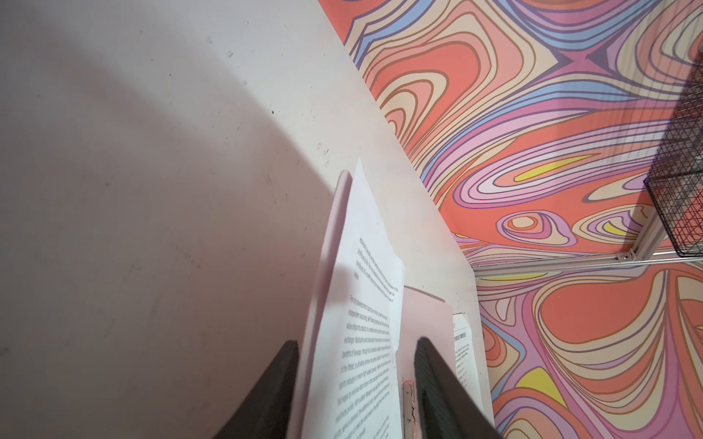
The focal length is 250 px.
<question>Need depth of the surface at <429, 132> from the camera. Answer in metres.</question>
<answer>around 0.479 metres</answer>
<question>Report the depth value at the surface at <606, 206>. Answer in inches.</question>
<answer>around 23.9 inches</answer>
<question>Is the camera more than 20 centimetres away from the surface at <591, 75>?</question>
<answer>yep</answer>
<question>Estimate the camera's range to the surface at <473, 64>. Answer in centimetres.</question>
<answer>around 37.8 centimetres</answer>
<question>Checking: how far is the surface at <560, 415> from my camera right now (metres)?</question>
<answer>around 0.668 metres</answer>
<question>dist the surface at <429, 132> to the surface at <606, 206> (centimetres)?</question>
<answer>around 51.1 centimetres</answer>
